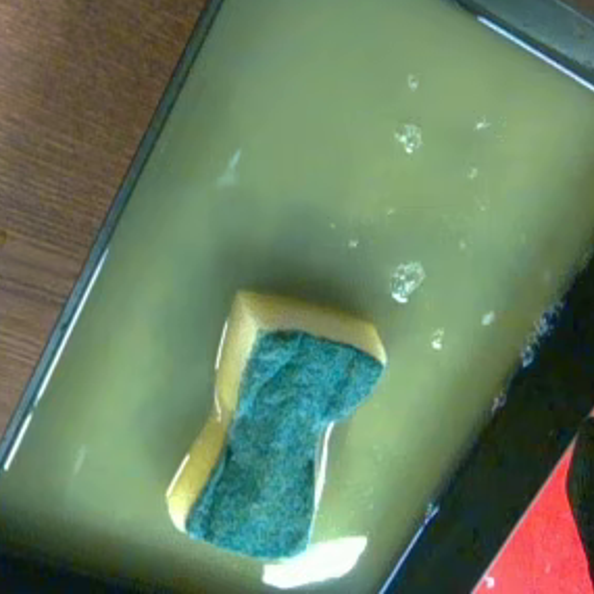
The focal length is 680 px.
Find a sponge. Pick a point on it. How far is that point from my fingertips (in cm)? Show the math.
Where the fingertips would meet: at (235, 459), depth ≈ 9.5 cm
Sponge: at (303, 357), depth ≈ 23.1 cm
Ahead = object depth - fingertip depth = 23.1 - 9.5 = 13.6 cm
Right of the fingertips ≈ 2.2 cm
Down from the fingertips ≈ 1.3 cm
Straight-line distance = √(ahead² + right² + down²) = √(13.6² + 2.2² + 1.3²) = 13.8 cm
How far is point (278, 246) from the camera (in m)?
0.25
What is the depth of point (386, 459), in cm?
28.0
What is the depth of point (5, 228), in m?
0.23
